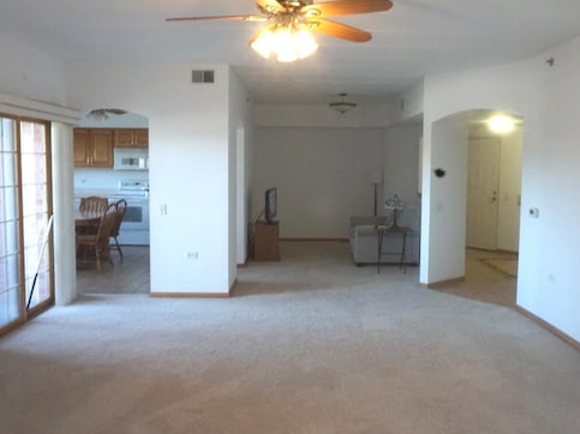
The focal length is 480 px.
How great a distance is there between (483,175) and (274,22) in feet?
23.6

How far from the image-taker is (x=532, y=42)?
423 cm

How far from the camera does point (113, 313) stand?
519 cm

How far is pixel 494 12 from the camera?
344 cm

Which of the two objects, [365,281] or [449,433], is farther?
[365,281]

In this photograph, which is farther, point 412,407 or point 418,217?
point 418,217

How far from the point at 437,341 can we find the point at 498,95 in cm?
281

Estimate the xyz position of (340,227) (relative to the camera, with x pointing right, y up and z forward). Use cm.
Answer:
(108, -22, 1017)

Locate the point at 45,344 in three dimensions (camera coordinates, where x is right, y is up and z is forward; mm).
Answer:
(-2140, -1118, 4355)

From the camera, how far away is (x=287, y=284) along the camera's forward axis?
6337 millimetres

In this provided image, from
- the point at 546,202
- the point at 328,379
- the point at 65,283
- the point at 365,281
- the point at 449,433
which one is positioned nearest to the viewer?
the point at 449,433

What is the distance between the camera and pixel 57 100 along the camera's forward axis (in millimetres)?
5389

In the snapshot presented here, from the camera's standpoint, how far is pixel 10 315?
4.79 metres

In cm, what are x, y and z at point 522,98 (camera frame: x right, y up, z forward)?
(248, 126, 493)

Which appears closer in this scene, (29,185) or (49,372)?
(49,372)

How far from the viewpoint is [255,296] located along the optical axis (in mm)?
5782

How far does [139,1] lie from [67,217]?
3.01 metres

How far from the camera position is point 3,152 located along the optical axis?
4614 millimetres

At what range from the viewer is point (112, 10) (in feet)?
11.8

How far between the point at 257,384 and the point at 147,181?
6.56 m

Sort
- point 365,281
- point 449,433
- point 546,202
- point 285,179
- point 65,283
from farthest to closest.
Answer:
1. point 285,179
2. point 365,281
3. point 65,283
4. point 546,202
5. point 449,433

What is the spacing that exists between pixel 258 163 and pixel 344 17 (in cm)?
663

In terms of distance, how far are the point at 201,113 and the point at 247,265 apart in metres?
2.77
